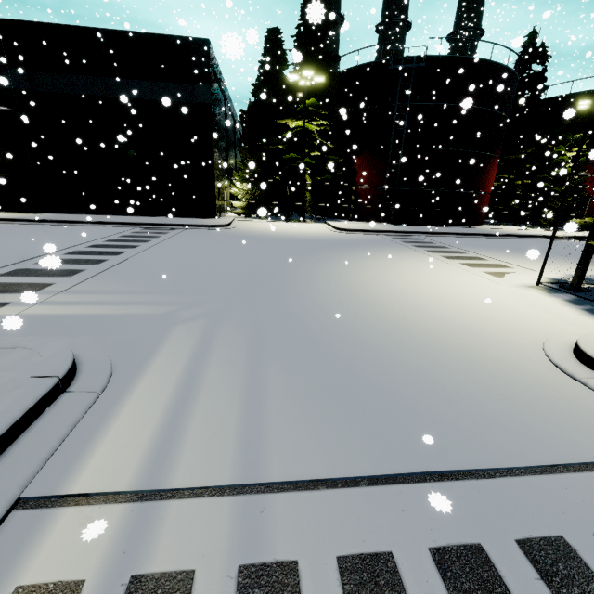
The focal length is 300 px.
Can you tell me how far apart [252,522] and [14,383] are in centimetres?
312

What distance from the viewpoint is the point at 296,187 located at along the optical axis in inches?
988

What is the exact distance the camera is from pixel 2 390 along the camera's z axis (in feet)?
10.6

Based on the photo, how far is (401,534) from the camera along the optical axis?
231 cm

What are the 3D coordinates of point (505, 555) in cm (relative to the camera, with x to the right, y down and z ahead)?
(154, 192, 220)

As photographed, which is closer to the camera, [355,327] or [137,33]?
[355,327]

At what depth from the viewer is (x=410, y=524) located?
238 cm

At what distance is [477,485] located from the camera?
2729mm

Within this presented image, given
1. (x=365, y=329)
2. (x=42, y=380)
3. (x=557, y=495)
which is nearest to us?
(x=557, y=495)

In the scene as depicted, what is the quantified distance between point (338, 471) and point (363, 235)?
17677 millimetres

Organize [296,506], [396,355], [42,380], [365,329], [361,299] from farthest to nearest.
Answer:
[361,299] > [365,329] > [396,355] > [42,380] > [296,506]

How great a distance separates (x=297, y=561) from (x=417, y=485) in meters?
1.25

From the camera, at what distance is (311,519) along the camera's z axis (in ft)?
7.83

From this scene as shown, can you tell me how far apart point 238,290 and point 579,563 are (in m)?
6.88

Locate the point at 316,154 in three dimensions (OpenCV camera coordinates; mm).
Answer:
(1633, -12225, 25484)

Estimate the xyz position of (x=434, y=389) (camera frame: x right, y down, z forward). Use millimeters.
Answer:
(1860, 1246, 4008)

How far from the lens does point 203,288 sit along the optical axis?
302 inches

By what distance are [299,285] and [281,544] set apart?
6434mm

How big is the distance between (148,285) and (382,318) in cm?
589

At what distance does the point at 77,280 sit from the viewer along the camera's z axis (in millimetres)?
7875

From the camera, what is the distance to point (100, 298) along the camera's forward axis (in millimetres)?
6688

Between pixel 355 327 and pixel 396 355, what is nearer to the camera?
pixel 396 355

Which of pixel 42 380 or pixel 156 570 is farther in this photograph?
pixel 42 380
